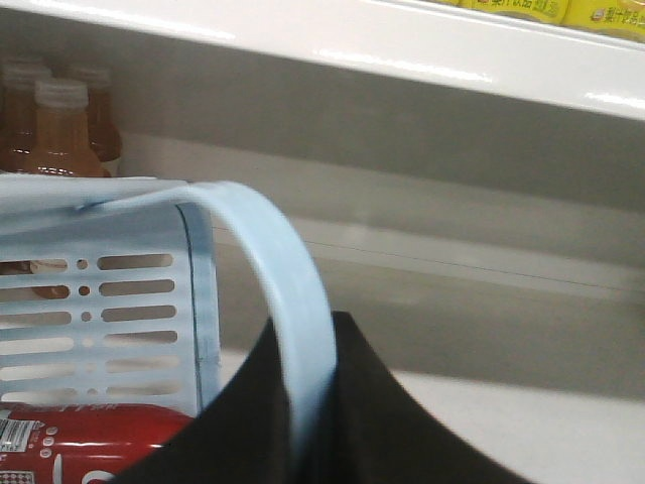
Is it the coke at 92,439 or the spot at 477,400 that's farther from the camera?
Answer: the spot at 477,400
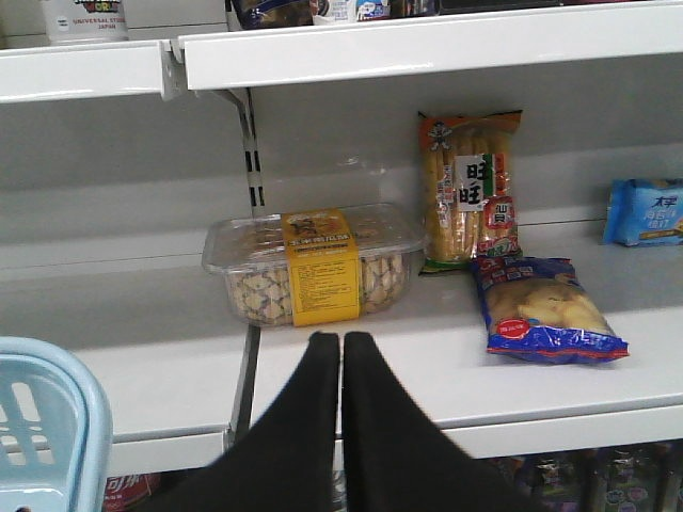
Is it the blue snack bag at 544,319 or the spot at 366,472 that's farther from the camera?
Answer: the blue snack bag at 544,319
